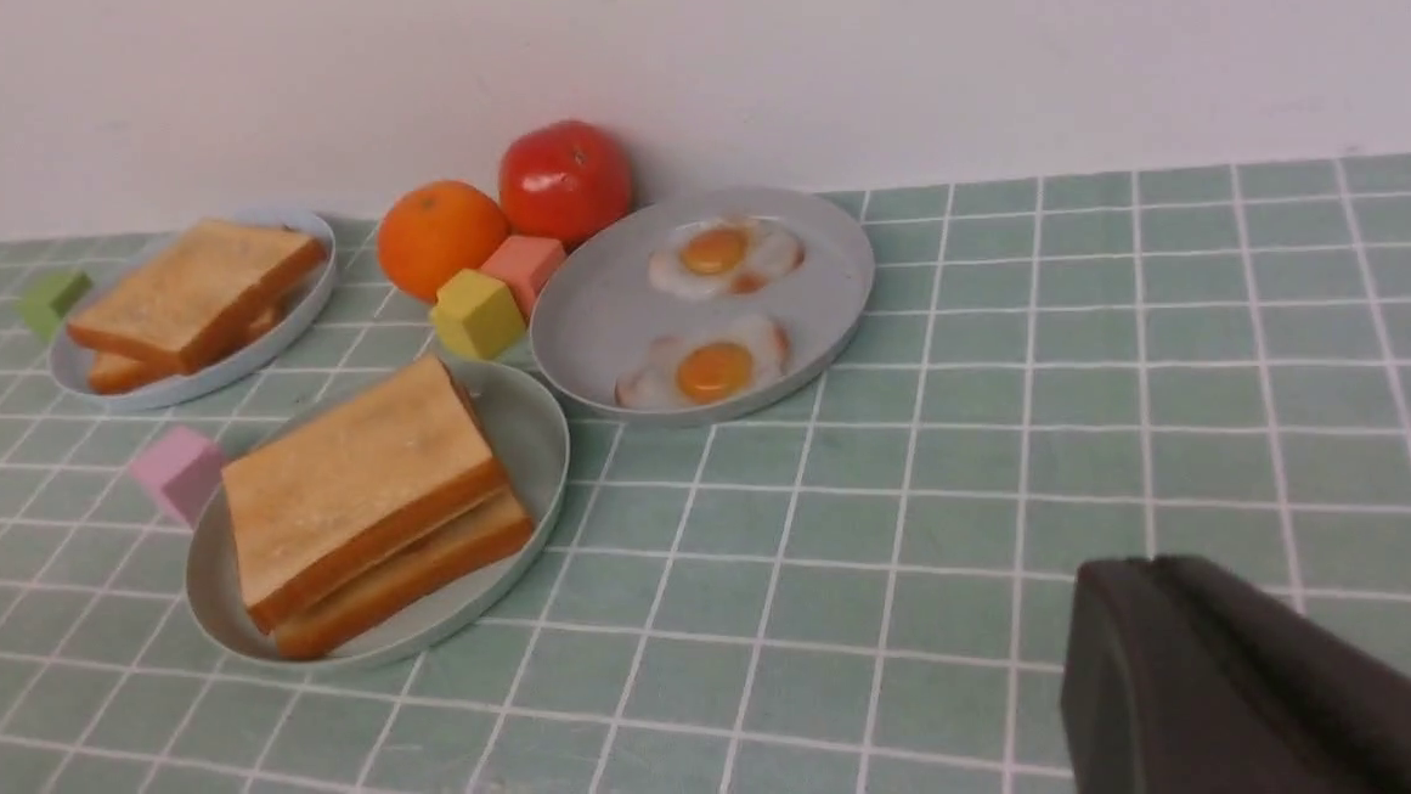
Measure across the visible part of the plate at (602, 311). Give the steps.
Actual size ≈ 18.3 cm
Edges: (530, 337), (873, 280)
Apparent size = √((873 - 530)² + (337 - 280)²) = 348 px
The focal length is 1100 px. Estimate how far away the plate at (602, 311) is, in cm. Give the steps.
Depth = focal length · actual size / apparent size = 1100 · 18.3 / 348 = 57.8 cm
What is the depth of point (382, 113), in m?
0.700
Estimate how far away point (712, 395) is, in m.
0.532
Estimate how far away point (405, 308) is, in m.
0.670
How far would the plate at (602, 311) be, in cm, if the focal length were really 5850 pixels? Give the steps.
Depth = focal length · actual size / apparent size = 5850 · 18.3 / 348 = 307.6 cm
